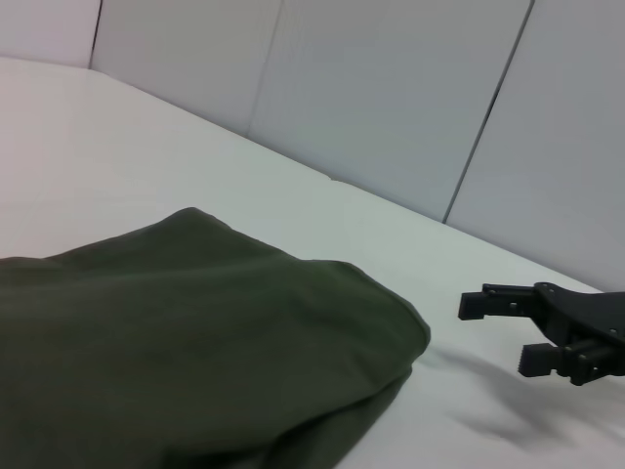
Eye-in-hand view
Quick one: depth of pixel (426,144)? About 88cm
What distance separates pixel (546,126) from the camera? About 80cm
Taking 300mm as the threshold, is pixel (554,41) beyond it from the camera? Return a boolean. True
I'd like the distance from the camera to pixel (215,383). About 33cm
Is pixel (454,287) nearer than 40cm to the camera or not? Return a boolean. False
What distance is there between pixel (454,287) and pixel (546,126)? About 32cm
